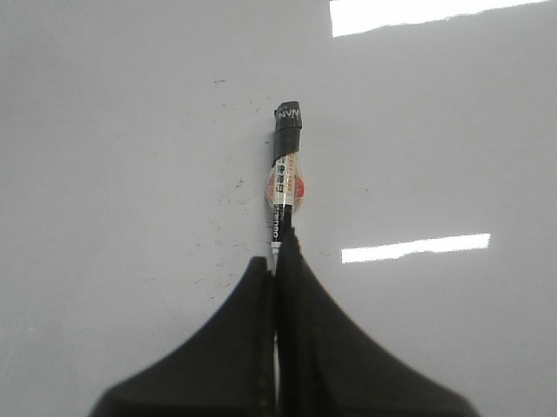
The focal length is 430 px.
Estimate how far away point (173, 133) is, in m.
0.362
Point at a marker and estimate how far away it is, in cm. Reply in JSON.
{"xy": [285, 182], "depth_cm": 31.9}
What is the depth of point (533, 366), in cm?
30.1
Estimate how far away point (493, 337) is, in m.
0.308
